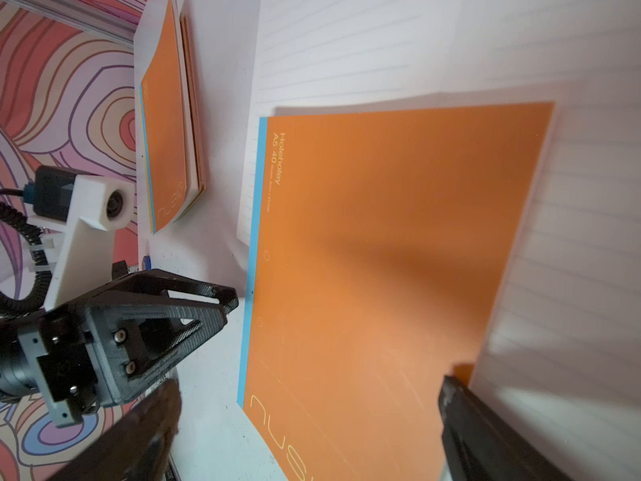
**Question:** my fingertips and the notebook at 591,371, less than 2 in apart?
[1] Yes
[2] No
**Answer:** [2]

